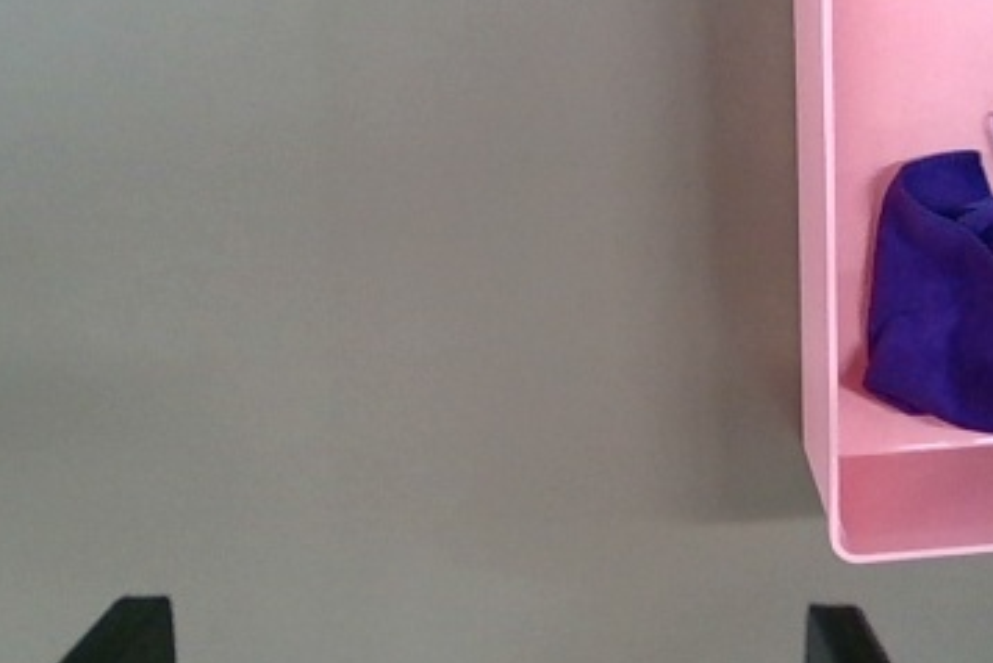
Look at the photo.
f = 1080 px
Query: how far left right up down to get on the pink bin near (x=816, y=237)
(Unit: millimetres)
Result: Right: 138 millimetres, up: 15 millimetres
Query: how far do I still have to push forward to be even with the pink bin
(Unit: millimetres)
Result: 385 millimetres
